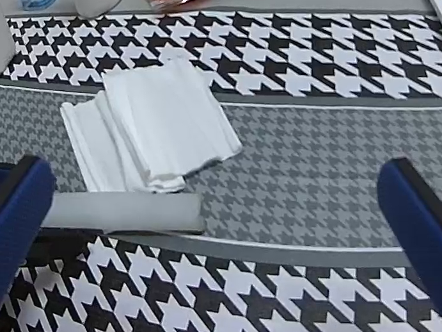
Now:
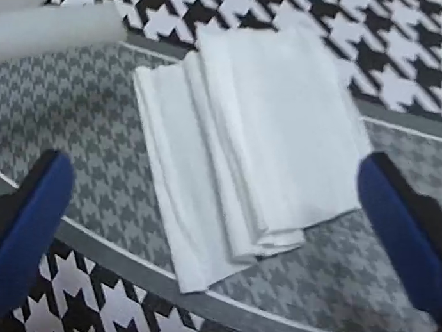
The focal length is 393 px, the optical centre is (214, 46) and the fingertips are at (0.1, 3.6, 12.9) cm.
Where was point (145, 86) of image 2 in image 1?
[69, 114]
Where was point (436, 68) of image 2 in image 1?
[282, 61]
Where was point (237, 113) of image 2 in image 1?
[131, 120]
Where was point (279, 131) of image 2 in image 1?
[158, 121]
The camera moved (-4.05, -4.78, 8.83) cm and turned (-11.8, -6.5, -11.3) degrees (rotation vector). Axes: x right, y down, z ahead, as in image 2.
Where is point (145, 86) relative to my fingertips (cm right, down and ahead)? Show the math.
Match in image 1: (69, 114)
Lens distortion: noticeable, but triangulation still works here
Without the rotation = (69, 114) rotated by (11.8, 6.5, 11.3) degrees = (116, 8)
Shift in y = 8 - 86 = -78 px
Pixels from centre = 8 - 46 = -38 px
Depth = (focal length · move down - pixels from centre · move ahead) / shift = (393 · (-4.78) - (-38) · 8.83) / (-78) = (-1878.54 - (-335.54)) / (-78) = -1543 / (-78) = 19.8 cm
Right of the camera = (x - centre x) · depth / focal length = (145 - 214) · 19.8 / 393 = -3.5 cm
Down from the camera = (y - centre y) · depth / focal length = (86 - 46) · 19.8 / 393 = 2.0 cm
From the fingertips = (right, down, depth) - fingertips = (-3.5, 2.0, 19.8) - (0.1, 3.6, 12.9) = (-3.6, -1.6, 6.9) cm
Between the fingers? no
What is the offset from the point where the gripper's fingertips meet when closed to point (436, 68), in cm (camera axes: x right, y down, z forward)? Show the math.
Match in image 1: (282, 61)
Lens distortion: too large to triangulate
Estimated depth ≈ 20.1 cm
Right of the camera ≈ 12.9 cm
Down from the camera ≈ 1.2 cm
From the fingertips = (right, down, depth) - fingertips = (12.9, 1.2, 20.1) - (0.1, 3.6, 12.9) = (12.8, -2.4, 7.2) cm
Between the fingers? no
